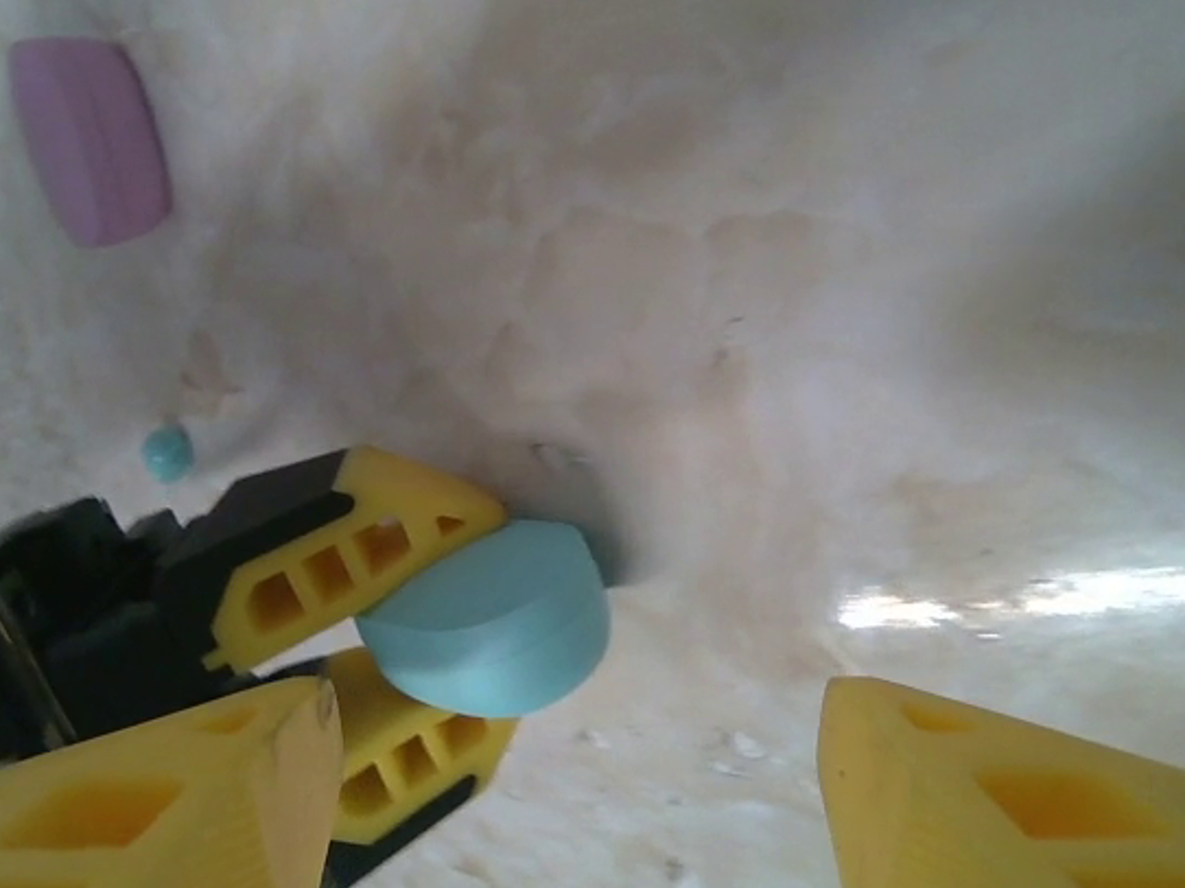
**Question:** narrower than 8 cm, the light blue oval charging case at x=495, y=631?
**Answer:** yes

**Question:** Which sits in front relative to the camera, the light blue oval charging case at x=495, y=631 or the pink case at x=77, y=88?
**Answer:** the light blue oval charging case

